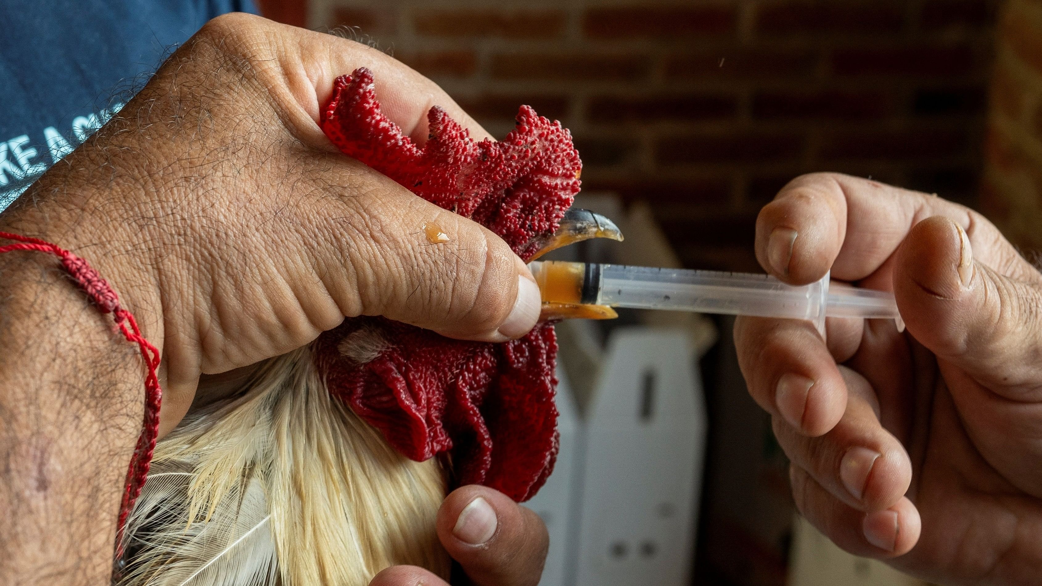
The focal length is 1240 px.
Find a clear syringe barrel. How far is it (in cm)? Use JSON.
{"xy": [714, 292], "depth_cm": 36.1}
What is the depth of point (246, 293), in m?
0.276
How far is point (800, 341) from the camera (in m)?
0.366
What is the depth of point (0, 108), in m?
0.381
